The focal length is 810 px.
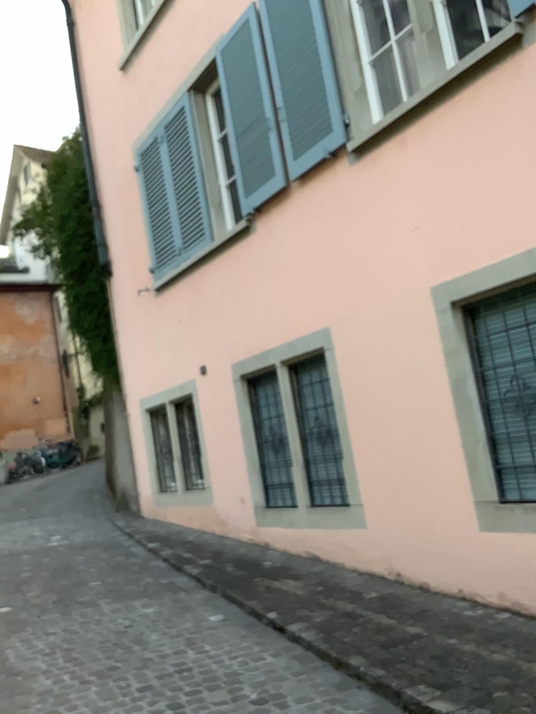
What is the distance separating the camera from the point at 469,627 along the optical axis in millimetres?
4123

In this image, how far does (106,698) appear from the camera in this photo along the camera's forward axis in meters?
3.87

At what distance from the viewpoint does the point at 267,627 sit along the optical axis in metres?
4.75

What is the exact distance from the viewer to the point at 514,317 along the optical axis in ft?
14.3

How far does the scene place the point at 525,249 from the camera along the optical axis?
411 cm

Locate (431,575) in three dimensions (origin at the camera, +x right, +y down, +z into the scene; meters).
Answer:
(0.99, 1.32, 4.97)

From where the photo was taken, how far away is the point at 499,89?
4.16 metres

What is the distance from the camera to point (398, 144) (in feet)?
16.0

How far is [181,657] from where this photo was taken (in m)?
4.35

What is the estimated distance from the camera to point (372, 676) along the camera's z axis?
12.4ft

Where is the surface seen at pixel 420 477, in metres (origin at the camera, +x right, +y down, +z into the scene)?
(0.93, 0.74, 5.00)

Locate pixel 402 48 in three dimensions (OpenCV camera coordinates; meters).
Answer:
(0.80, -1.85, 4.83)
